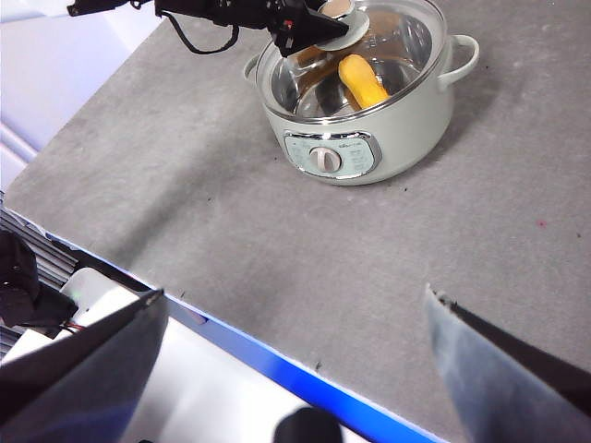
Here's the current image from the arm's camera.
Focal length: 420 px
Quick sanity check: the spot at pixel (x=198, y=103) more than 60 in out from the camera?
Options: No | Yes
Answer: No
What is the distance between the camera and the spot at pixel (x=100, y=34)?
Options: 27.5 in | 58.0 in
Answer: 58.0 in
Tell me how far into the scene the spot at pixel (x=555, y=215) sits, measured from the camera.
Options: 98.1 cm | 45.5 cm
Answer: 45.5 cm
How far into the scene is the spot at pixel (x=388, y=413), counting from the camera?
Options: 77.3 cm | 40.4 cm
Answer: 40.4 cm
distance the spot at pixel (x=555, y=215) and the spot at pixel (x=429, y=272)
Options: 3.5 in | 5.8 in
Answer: 5.8 in
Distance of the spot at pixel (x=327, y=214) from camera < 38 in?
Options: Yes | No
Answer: Yes
